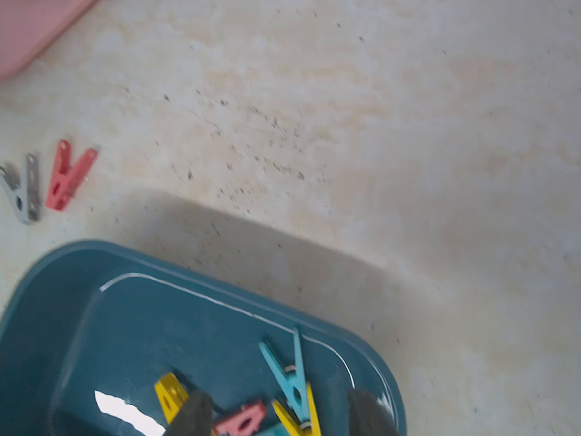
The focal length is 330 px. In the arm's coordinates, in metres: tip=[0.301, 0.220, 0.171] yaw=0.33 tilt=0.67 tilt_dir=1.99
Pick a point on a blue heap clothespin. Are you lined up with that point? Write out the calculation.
Blue heap clothespin: pixel (290, 377)
Going straight down, the gripper lands at: (296, 324)
Offset right in the picture ≈ -0.005 m
Offset up in the picture ≈ -0.032 m
Picture right, in the arm's axes = (cos(yaw), sin(yaw)) = (cos(0.33), sin(0.33)) = (0.946, 0.324)
Picture up, in the arm's axes = (-sin(yaw), cos(yaw)) = (-0.324, 0.946)
Move = offset right * picture right + offset up * picture up = -0.005 * (0.946, 0.324) + (-0.032) * (-0.324, 0.946) = (0.006, -0.032) m
Target = tip + move = (0.301, 0.220) + (0.006, -0.032) = (0.307, 0.188) m
Length of the move = sqrt(0.006^2 + (-0.032)^2) = 0.033 m
Lined up (within 0.02 m)? 0.033 >= 0.02, so no
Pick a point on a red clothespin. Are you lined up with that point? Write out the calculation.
Red clothespin: pixel (240, 424)
Going straight down, the gripper lands at: (296, 324)
Offset right in the picture ≈ -0.039 m
Offset up in the picture ≈ -0.063 m
Picture right, in the arm's axes = (cos(yaw), sin(yaw)) = (cos(0.33), sin(0.33)) = (0.946, 0.324)
Picture up, in the arm's axes = (-sin(yaw), cos(yaw)) = (-0.324, 0.946)
Move = offset right * picture right + offset up * picture up = -0.039 * (0.946, 0.324) + (-0.063) * (-0.324, 0.946) = (-0.016, -0.072) m
Target = tip + move = (0.301, 0.220) + (-0.016, -0.072) = (0.285, 0.148) m
Length of the move = sqrt((-0.016)^2 + (-0.072)^2) = 0.074 m
Lined up (within 0.02 m)? 0.074 >= 0.02, so no
